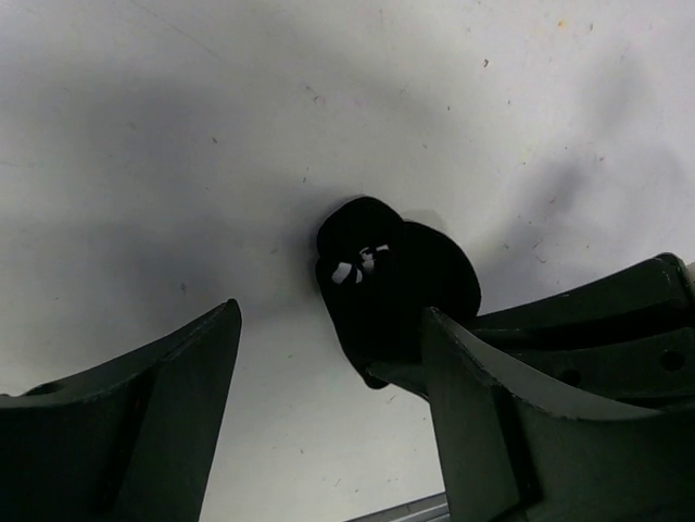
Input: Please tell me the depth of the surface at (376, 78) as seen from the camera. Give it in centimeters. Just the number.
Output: 14.6
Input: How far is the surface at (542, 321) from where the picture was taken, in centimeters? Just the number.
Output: 17.7
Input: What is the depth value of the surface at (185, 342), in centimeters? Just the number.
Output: 10.3
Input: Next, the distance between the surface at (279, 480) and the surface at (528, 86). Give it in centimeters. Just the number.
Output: 23.2
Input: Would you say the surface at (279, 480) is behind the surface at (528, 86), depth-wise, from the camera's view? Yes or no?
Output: yes
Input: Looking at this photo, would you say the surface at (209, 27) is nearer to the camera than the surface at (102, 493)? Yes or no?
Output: no
